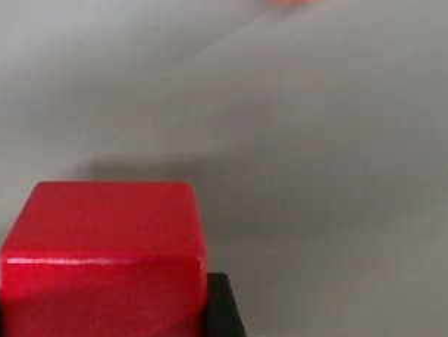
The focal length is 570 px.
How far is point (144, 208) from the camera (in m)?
0.161
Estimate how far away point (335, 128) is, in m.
0.210
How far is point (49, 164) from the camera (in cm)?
20.9
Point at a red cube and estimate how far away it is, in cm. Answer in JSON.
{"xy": [102, 271], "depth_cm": 13.5}
